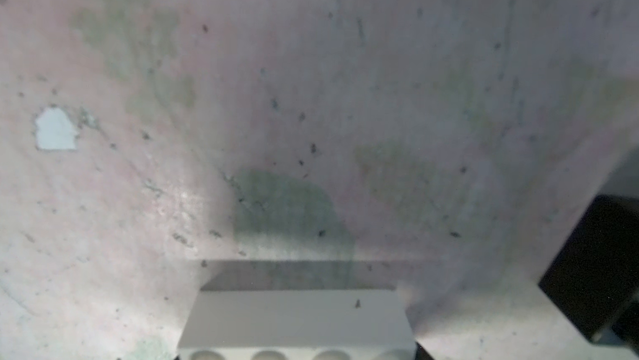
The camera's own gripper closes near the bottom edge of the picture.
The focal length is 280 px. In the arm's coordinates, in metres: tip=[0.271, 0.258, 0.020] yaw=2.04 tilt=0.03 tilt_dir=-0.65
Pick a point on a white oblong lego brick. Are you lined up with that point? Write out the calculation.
White oblong lego brick: pixel (297, 326)
Going straight down, the gripper lands at: (296, 354)
Offset right in the image ≈ 0.001 m
Offset up in the image ≈ 0.021 m
Image right, in the arm's axes = (cos(yaw), sin(yaw)) = (cos(2.04), sin(2.04)) = (-0.452, 0.892)
Image up, in the arm's axes = (-sin(yaw), cos(yaw)) = (-0.892, -0.452)
Move = offset right · image right + offset up · image up = 0.001 · (-0.452, 0.892) + 0.021 · (-0.892, -0.452) = (-0.019, -0.009) m
Target = tip + move = (0.271, 0.258) + (-0.019, -0.009) = (0.252, 0.249) m
Length of the move = √((-0.019)² + (-0.009)²) = 0.021 m
Lined up (within 0.02 m)? 0.021 ≥ 0.02, so no
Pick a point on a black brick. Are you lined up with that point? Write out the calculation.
Black brick: pixel (628, 281)
Going straight down, the gripper lands at: (296, 354)
Offset right in the image ≈ 0.079 m
Offset up in the image ≈ 0.041 m
Image right, in the arm's axes = (cos(yaw), sin(yaw)) = (cos(2.04), sin(2.04)) = (-0.452, 0.892)
Image up, in the arm's axes = (-sin(yaw), cos(yaw)) = (-0.892, -0.452)
Move = offset right · image right + offset up · image up = 0.079 · (-0.452, 0.892) + 0.041 · (-0.892, -0.452) = (-0.072, 0.052) m
Target = tip + move = (0.271, 0.258) + (-0.072, 0.052) = (0.199, 0.310) m
Length of the move = √((-0.072)² + 0.052²) = 0.089 m
Lined up (within 0.02 m)? 0.089 ≥ 0.02, so no
